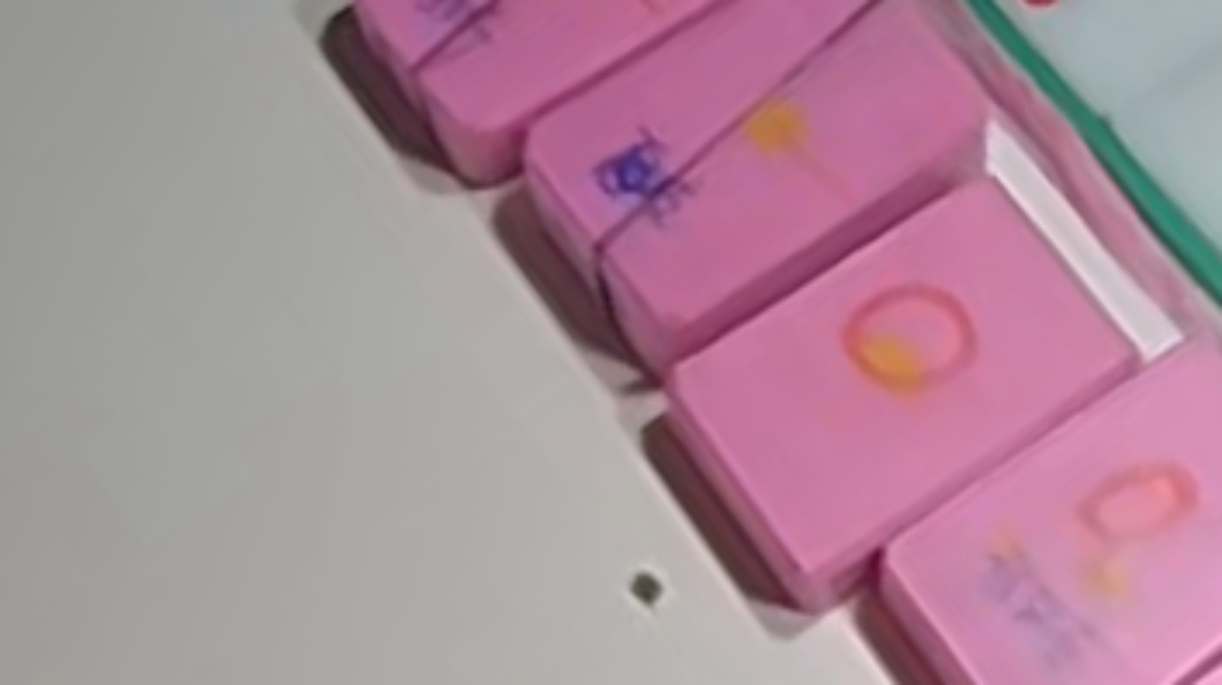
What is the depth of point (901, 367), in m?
0.372
